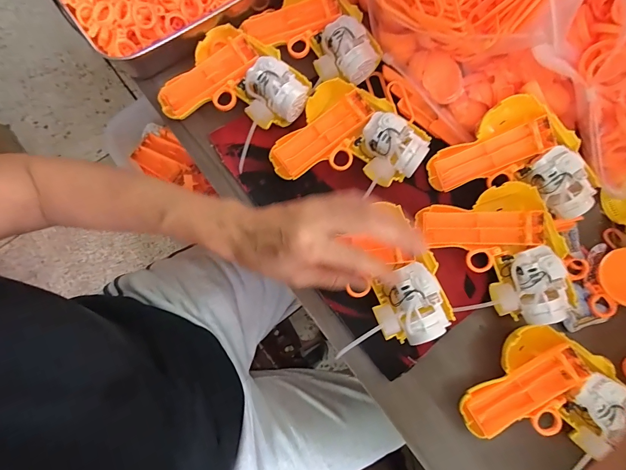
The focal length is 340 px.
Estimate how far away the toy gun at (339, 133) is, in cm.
35.4
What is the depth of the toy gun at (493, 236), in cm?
33.5
